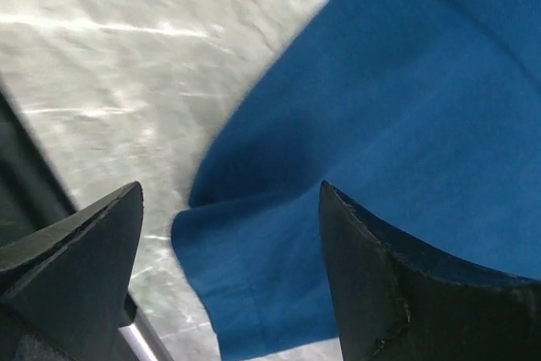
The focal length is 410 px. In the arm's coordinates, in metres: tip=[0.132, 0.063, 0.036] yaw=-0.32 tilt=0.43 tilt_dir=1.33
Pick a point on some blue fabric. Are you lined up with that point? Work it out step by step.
Blue fabric: pixel (416, 97)
Where the gripper would land: (233, 157)
Gap right in the picture: about 0.070 m
Gap up in the picture: about 0.030 m
Picture right, in the arm's axes = (cos(yaw), sin(yaw)) = (cos(-0.32), sin(-0.32)) = (0.949, -0.315)
Picture up, in the arm's axes = (-sin(yaw), cos(yaw)) = (0.315, 0.949)
Move = gap right * picture right + gap up * picture up = 0.070 * (0.949, -0.315) + 0.030 * (0.315, 0.949) = (0.076, 0.006) m
Target = tip + move = (0.132, 0.063) + (0.076, 0.006) = (0.208, 0.069) m
Length of the move = sqrt(0.076^2 + 0.006^2) = 0.076 m
Lined up (within 0.02 m)? 0.076 >= 0.02, so no
